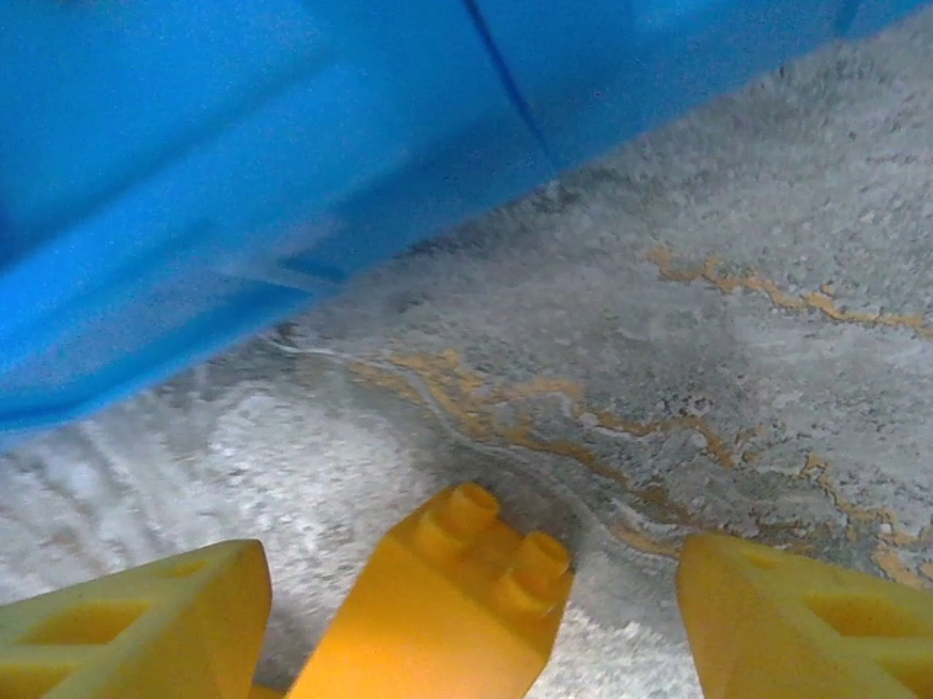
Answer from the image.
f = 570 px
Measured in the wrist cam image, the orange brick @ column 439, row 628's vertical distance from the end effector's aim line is 0.5 centimeters down.
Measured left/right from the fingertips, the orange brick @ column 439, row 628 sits 0.6 centimeters to the left.
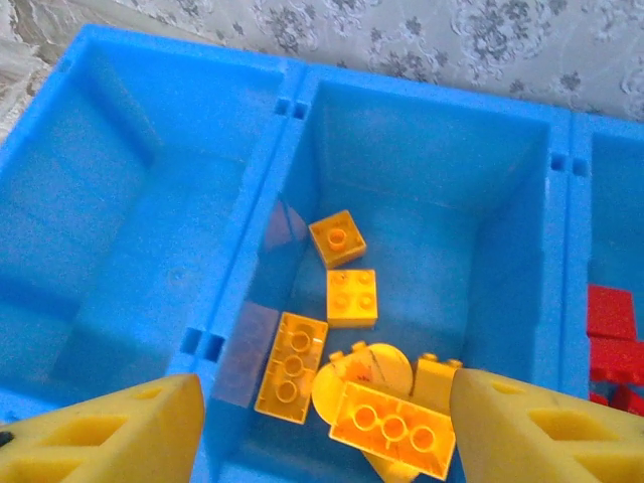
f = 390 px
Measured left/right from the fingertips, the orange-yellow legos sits 1.2 centimeters to the right.
